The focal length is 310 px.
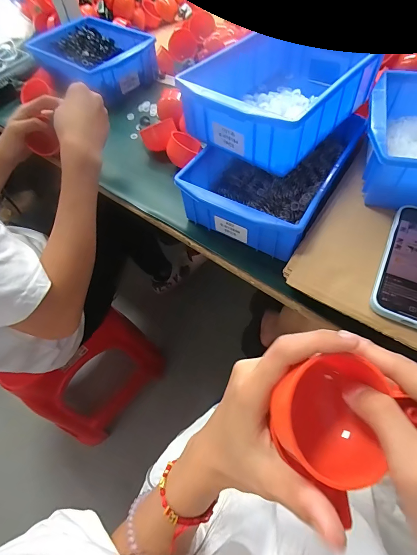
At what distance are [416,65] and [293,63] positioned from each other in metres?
0.232

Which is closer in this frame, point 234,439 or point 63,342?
point 234,439

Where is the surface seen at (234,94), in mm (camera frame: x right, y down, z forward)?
(39, -274, 462)

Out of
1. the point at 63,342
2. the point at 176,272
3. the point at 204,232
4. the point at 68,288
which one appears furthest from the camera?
the point at 176,272

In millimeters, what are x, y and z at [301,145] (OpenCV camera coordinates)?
(108, -153, 356)

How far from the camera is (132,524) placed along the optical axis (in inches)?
9.94

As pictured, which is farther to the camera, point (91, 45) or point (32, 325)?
point (91, 45)

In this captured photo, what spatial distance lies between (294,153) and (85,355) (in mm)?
621

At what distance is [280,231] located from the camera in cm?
35.9

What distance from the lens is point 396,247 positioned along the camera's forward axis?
13.29 inches

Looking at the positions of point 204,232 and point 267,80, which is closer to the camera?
point 204,232

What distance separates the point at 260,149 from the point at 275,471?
0.324 metres

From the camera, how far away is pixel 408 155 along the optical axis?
1.231 ft

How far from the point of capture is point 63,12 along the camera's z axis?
72.7 centimetres

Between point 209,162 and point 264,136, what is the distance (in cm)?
11.8

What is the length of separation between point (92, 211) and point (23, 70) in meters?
0.578

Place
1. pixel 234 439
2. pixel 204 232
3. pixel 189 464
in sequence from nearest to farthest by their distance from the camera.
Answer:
1. pixel 234 439
2. pixel 189 464
3. pixel 204 232

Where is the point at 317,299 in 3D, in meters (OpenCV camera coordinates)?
(0.117, 0.023, 0.332)

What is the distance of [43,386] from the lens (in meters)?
0.677

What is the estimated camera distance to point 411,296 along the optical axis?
309mm

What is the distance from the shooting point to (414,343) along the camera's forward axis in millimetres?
297

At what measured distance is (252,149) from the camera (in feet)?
1.216

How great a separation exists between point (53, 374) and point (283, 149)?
648 millimetres
